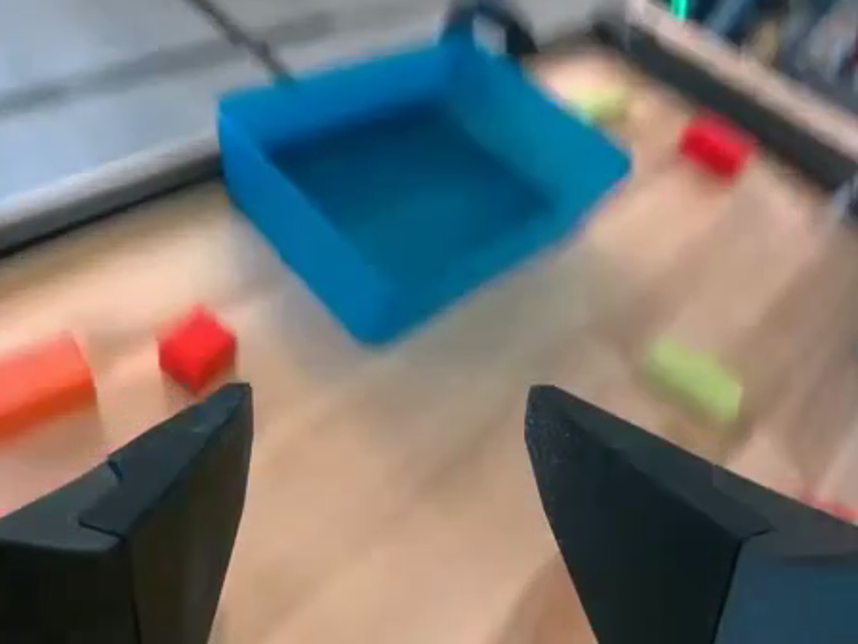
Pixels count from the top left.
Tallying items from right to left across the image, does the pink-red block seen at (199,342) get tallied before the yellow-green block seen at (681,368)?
No
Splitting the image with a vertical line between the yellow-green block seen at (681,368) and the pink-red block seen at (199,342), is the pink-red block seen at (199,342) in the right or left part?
Left
